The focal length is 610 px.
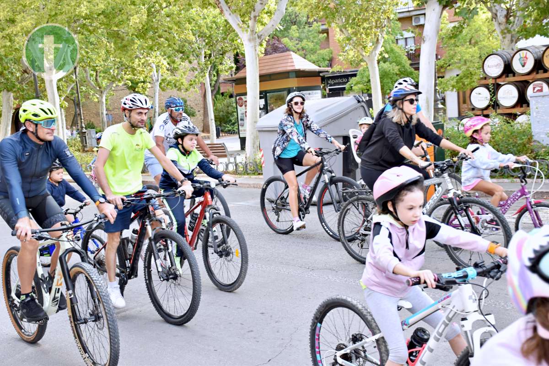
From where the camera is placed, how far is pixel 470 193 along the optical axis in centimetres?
736

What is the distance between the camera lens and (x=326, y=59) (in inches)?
1800

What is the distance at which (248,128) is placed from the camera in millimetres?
16797

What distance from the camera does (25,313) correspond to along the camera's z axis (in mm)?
4723

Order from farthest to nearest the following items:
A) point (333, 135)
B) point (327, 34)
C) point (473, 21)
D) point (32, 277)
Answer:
point (327, 34), point (473, 21), point (333, 135), point (32, 277)

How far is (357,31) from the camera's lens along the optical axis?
712 inches

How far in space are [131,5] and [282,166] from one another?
15149 mm

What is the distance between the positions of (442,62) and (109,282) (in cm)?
2947

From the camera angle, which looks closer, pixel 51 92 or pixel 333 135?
pixel 333 135

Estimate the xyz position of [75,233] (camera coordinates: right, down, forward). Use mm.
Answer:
(-2160, 543, 6586)

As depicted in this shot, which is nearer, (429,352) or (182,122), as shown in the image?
(429,352)

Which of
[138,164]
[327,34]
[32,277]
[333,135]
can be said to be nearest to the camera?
[32,277]

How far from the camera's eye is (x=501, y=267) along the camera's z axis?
269 centimetres

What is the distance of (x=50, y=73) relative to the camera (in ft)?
72.8

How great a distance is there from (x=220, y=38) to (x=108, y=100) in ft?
58.2

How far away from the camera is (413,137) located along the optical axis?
6219mm

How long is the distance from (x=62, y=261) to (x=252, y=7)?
12.5 meters

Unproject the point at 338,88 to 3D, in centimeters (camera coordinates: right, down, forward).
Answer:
(463, -682, 4406)

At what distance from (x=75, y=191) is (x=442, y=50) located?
40337 mm

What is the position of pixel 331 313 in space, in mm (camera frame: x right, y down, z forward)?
(326, 744, 3475)

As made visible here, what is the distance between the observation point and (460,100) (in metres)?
41.1

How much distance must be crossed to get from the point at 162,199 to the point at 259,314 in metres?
1.71

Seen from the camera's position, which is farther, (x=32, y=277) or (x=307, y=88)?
(x=307, y=88)
